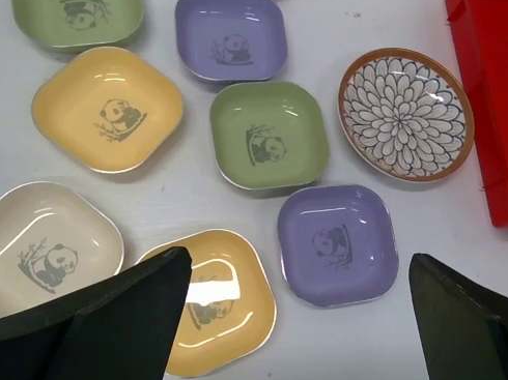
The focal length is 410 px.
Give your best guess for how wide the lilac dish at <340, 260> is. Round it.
Approximately 0.14 metres
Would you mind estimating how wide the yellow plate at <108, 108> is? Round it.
Approximately 0.14 metres
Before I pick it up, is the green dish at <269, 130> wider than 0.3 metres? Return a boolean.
False
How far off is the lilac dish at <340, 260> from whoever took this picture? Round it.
Approximately 0.51 metres
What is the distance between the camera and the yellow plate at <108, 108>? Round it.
Approximately 0.50 metres
